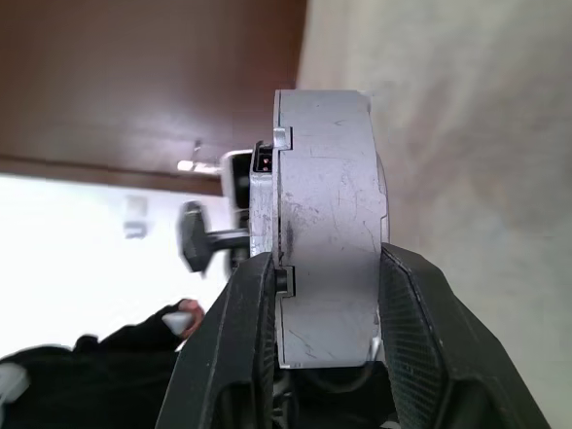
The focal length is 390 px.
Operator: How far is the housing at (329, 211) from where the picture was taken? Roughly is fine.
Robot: ~4 inches
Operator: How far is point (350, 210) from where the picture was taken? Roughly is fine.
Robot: ~4 inches
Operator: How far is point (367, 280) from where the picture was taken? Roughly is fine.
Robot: ~4 inches
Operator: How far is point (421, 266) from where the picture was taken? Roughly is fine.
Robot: ~3 inches
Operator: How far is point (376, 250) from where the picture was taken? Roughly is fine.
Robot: ~4 inches
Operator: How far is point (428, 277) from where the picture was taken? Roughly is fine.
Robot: ~3 inches
